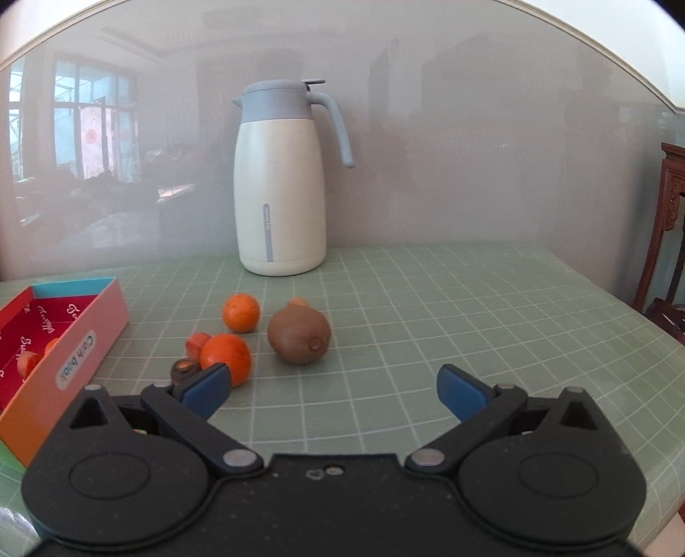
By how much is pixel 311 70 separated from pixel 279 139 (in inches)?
6.90

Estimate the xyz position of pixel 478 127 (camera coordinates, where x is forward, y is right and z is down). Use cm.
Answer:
(47.6, 25.6, -29.3)

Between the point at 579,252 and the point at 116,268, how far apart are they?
0.998 metres

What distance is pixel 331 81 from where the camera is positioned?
0.423 meters

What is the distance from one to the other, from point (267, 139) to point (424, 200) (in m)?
0.294

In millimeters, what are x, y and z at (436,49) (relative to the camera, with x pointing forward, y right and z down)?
(410, 173, -413)

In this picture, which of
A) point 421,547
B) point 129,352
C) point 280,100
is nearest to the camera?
point 421,547

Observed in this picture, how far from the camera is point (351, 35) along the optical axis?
1.284ft

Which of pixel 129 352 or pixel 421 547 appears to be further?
pixel 129 352

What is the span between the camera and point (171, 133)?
0.424 metres

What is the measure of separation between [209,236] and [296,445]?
416mm

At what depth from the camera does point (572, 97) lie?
45.2 centimetres

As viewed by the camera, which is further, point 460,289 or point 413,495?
point 460,289

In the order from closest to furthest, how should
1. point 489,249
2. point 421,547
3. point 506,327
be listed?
point 421,547
point 506,327
point 489,249

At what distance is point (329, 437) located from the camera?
19.3 cm

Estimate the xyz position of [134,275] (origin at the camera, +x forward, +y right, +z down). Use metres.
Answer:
(0.428, -0.316, -0.023)

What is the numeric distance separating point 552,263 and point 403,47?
45.4cm

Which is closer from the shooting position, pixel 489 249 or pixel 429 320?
pixel 429 320

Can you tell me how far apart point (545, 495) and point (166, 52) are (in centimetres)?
62.3

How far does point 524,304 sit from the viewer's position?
13.60 inches

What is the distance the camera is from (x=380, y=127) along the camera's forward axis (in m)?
0.463

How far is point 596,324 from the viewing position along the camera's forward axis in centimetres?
29.4

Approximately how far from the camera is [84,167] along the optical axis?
0.413m
